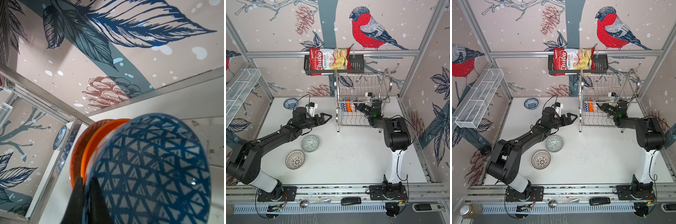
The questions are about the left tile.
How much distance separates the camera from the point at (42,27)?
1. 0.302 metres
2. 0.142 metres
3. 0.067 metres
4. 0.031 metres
1.
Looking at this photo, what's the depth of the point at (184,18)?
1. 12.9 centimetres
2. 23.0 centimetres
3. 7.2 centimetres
2.
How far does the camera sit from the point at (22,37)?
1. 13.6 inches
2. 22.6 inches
1.
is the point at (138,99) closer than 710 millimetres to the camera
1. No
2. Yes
2.
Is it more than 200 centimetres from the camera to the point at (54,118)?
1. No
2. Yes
1.
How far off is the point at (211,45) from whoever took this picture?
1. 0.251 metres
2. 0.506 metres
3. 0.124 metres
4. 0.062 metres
1.
